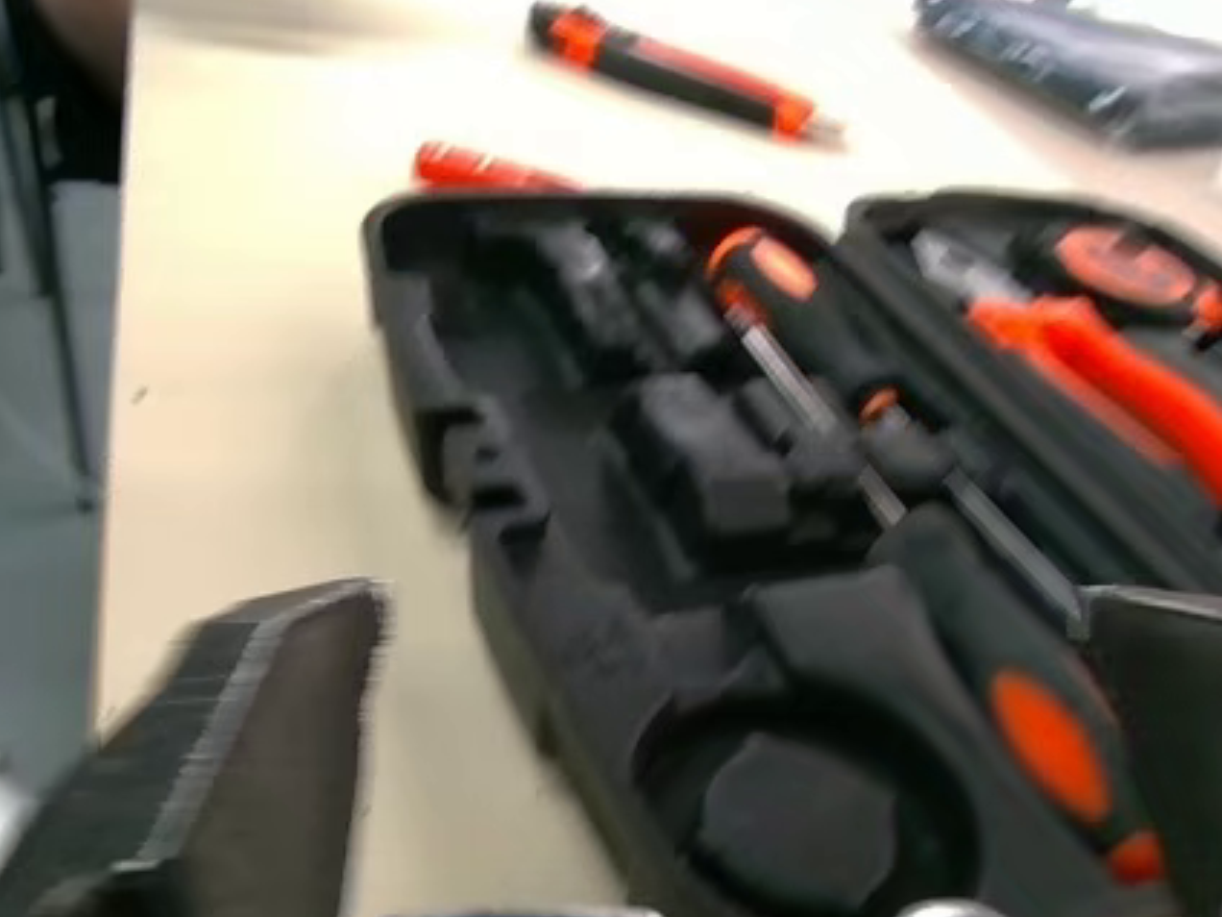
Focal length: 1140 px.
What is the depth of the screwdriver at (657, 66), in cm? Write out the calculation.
Physical size ≈ 14.5 cm
Opposite edges: (531, 17), (837, 138)
Size in pixels = √((837 - 531)² + (138 - 17)²) = 329 px
Distance = focal length × physical size / size in pixels = 1140 × 14.5 / 329 = 50.2 cm
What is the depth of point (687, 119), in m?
0.477
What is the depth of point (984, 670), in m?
0.215
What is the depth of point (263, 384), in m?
0.273
